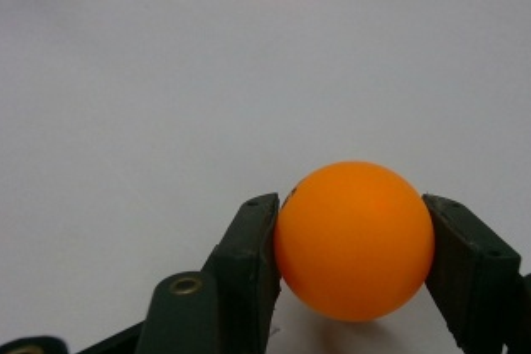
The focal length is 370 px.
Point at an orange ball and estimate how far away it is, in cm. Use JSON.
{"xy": [353, 236], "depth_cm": 7.2}
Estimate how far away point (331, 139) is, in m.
0.17
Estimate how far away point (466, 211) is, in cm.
8.7
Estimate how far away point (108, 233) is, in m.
0.14
